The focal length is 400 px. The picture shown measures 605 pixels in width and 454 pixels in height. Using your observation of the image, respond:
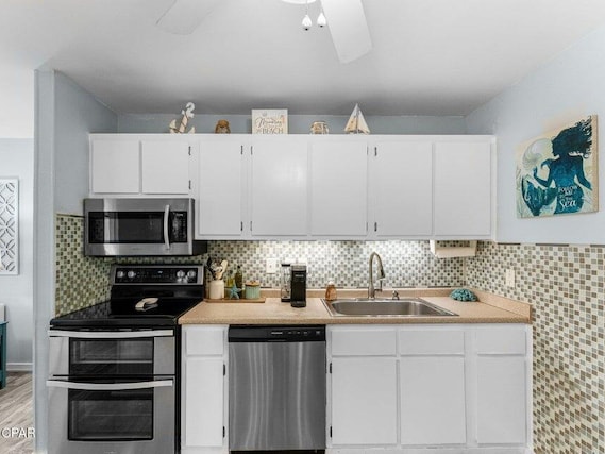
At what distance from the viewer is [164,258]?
3150 mm

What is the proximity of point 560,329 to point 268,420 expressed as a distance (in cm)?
175

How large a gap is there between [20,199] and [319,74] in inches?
136

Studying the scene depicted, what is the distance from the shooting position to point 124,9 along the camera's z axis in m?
1.74

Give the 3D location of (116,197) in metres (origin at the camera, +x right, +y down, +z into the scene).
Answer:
(-1.33, -0.21, 2.82)

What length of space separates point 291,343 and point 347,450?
75cm

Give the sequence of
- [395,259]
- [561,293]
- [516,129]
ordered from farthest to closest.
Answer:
[395,259], [516,129], [561,293]

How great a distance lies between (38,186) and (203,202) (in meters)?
1.00

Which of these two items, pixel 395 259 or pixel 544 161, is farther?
pixel 395 259

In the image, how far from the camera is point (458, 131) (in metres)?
3.30

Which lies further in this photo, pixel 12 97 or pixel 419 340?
pixel 12 97

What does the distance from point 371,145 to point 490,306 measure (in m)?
1.43

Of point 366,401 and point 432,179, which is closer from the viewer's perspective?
point 366,401

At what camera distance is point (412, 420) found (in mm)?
2444

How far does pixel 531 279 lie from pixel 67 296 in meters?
2.91

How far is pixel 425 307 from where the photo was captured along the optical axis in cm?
294

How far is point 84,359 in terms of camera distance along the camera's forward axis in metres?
2.35

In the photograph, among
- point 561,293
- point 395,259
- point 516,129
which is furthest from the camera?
point 395,259

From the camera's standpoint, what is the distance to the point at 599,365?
6.32 feet

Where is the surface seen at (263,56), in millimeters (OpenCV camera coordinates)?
(-220, -953, 2217)

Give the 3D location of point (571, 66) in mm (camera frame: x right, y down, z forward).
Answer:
(1425, -850, 2111)

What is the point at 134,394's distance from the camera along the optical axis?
7.65 feet

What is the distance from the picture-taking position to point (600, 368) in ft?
6.30
